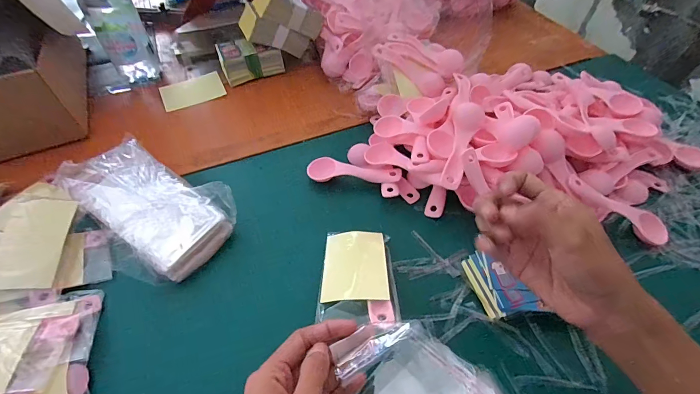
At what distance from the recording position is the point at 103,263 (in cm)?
35.5

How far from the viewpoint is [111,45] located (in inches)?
19.61

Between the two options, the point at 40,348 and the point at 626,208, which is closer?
the point at 40,348

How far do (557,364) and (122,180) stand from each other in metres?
0.468

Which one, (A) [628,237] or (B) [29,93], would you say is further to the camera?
(B) [29,93]

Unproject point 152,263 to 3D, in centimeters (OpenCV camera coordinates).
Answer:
(-19.1, 6.4, 33.3)

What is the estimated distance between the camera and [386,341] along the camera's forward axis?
25.3 centimetres

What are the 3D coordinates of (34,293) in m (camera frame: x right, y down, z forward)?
(-0.296, 0.091, 0.323)

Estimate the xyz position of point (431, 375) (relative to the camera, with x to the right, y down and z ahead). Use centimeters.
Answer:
(6.9, 15.0, 28.9)

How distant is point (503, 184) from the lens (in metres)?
0.263

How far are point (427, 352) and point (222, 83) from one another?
484 millimetres

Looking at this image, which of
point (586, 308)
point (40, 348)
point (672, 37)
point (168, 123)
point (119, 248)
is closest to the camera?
point (586, 308)

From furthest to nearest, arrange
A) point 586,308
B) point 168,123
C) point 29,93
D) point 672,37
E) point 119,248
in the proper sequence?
point 672,37
point 168,123
point 29,93
point 119,248
point 586,308

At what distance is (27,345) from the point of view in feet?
0.920

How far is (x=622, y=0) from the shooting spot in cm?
97.0

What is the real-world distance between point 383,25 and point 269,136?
24.6cm

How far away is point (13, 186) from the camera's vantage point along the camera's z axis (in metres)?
0.407

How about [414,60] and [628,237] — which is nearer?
[628,237]

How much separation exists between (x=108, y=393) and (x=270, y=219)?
0.210 meters

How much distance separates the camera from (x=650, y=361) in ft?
0.733

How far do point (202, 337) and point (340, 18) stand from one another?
18.65 inches

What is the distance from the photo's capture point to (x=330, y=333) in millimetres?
248

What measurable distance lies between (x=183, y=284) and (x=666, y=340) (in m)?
0.392
